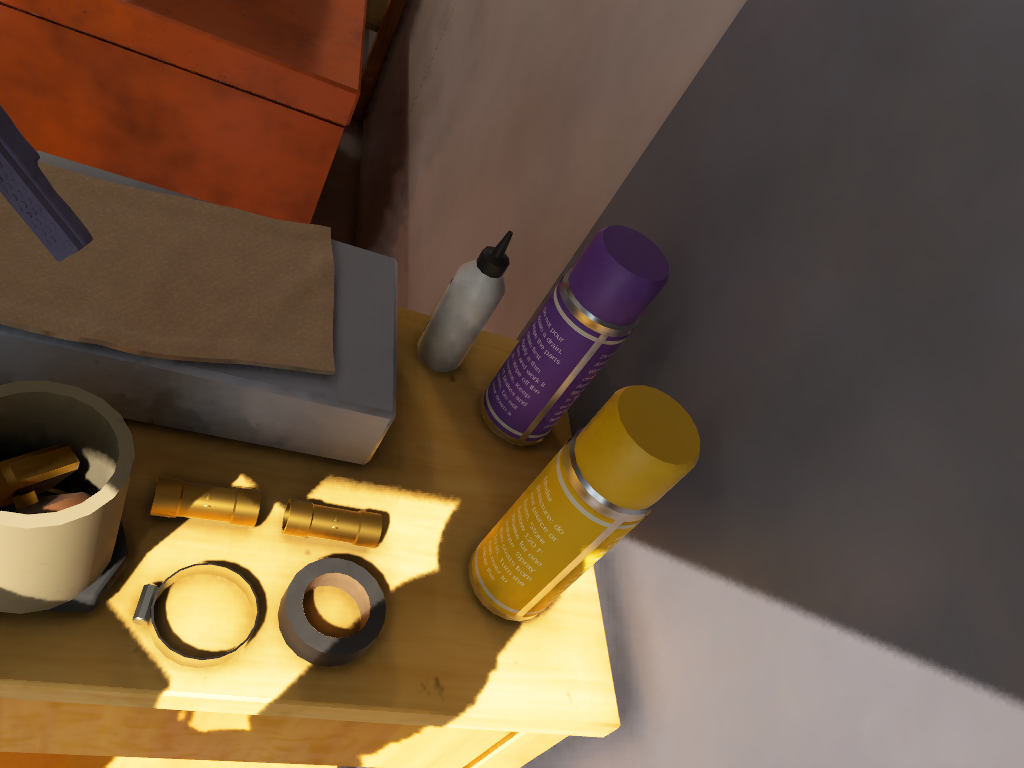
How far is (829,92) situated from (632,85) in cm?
33.8

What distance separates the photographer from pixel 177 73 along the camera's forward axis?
1.334m

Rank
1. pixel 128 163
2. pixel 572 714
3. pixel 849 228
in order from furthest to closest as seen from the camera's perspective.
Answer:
pixel 128 163 > pixel 572 714 > pixel 849 228

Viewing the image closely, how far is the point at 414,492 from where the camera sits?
23.49 inches

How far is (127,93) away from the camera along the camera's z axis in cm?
135.3

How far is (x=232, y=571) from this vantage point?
0.483 m

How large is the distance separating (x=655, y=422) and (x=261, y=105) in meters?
1.190

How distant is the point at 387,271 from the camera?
2.096 ft

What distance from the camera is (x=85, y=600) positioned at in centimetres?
43.0

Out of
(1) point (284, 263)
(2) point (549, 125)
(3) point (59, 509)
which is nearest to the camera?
(3) point (59, 509)

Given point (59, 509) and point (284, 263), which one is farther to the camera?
point (284, 263)

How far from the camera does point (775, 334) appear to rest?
52.8 centimetres

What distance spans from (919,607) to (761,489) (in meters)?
0.132

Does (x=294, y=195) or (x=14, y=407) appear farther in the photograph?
(x=294, y=195)

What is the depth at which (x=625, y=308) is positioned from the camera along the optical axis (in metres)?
0.563

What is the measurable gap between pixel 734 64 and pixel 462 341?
0.319m

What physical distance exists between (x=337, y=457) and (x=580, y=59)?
0.654 m

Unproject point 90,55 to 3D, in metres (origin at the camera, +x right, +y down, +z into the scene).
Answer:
(-0.692, -0.540, 1.299)

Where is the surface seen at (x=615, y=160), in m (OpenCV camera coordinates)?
(0.109, -0.236, 0.835)

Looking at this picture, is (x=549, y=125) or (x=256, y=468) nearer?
(x=256, y=468)

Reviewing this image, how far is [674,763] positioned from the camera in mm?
521

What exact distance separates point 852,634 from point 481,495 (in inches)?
11.53

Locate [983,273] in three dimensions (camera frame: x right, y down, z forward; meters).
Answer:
(0.238, -0.056, 0.398)
